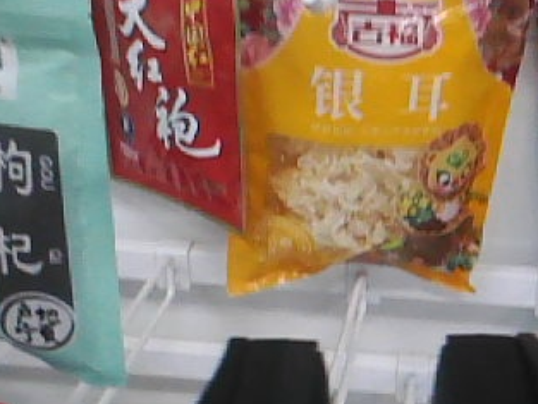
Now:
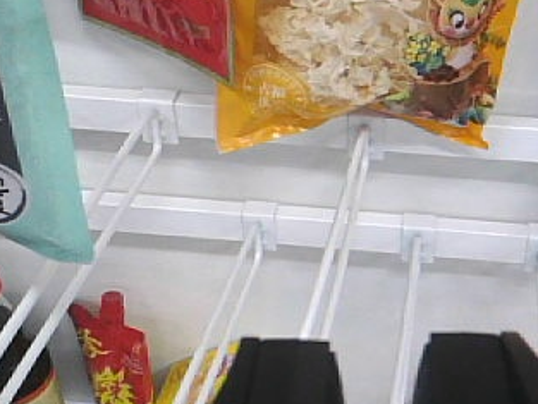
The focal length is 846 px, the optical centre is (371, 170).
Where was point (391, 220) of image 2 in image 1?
[386, 362]
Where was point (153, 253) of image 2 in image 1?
[161, 396]
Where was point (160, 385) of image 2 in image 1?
out of view
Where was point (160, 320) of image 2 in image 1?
out of view
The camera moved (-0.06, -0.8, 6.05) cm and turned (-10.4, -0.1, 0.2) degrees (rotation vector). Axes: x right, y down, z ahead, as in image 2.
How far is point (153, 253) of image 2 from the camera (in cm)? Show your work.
Same point in image 1: (161, 396)
Lens distortion: small
Corrected for the turn = (161, 396) rotated by (10.4, 0.1, -0.2) degrees = (170, 238)
Shift in x = 170 - 153 = 17 px
Pixels from centre = 170 - 371 = -201 px
Depth = (focal length * move right - pixels from centre * move ahead) / shift = (846 * (-0.06) - (-201) * 6.05) / 17 = (-50.76 - (-1216.05)) / 17 = 1165.29 / 17 = 68.5 cm
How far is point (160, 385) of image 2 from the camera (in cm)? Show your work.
Same point in image 1: out of view, so can't triangulate
Depth by eye ~ 78.8 cm
